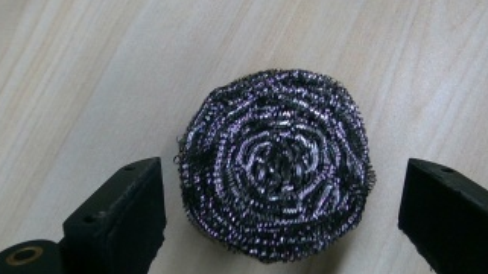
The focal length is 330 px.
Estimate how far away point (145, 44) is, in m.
0.132
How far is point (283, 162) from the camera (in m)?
0.088
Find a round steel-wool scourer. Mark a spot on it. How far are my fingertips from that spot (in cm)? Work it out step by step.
Where the fingertips would meet: at (283, 175), depth ≈ 11.2 cm
Round steel-wool scourer: at (277, 175), depth ≈ 8.7 cm
Ahead = object depth − fingertip depth = 8.7 − 11.2 = -2.5 cm
Right of the fingertips ≈ -0.4 cm
Down from the fingertips ≈ -0.1 cm
Straight-line distance = √(ahead² + right² + down²) = √((-2.5)² + (-0.4)² + (-0.1)²) = 2.5 cm
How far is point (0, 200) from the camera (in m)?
0.123
